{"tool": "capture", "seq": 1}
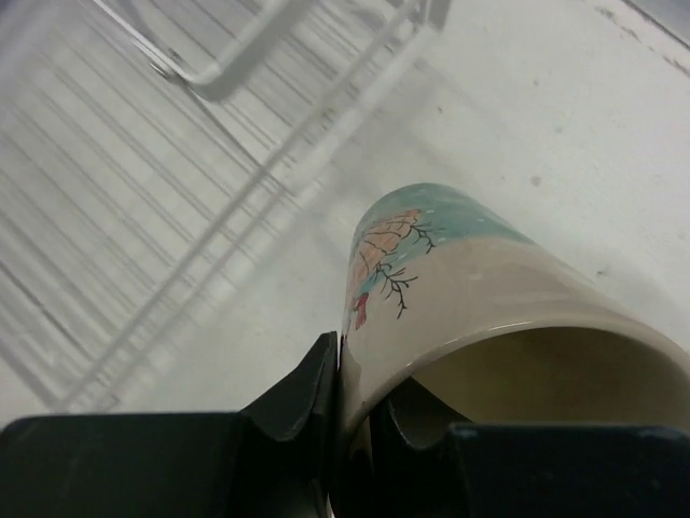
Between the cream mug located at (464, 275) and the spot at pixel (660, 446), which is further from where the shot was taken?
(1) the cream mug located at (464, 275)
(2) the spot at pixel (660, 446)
(1)

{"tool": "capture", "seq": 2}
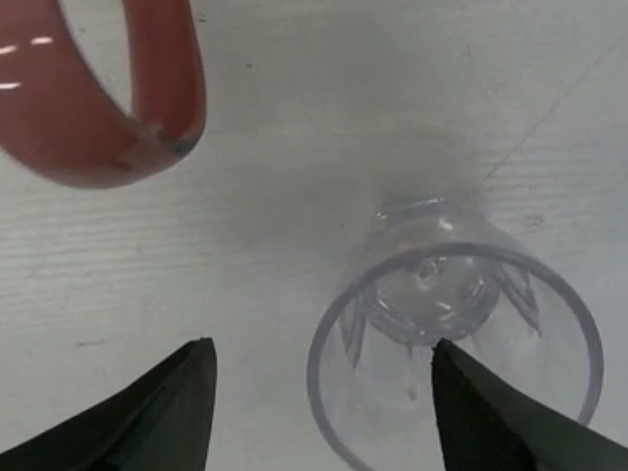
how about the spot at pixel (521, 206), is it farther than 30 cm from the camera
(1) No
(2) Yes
(1)

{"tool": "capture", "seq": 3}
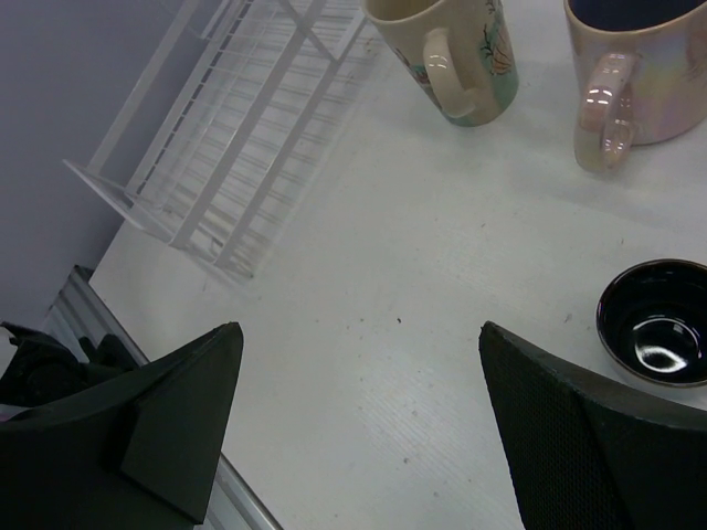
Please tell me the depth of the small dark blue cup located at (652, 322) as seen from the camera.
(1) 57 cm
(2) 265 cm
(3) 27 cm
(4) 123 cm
(3)

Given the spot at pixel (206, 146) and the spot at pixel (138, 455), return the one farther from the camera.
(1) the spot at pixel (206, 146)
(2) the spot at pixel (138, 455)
(1)

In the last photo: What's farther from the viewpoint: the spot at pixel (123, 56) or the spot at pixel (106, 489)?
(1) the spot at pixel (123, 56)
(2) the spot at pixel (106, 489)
(1)

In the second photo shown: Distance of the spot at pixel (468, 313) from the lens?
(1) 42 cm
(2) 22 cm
(2)

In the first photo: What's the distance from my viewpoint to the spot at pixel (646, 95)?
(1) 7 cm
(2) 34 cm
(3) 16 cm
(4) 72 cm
(2)

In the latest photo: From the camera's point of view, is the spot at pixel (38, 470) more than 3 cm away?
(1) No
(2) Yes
(2)

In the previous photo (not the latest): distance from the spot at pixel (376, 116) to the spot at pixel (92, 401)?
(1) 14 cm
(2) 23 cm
(1)

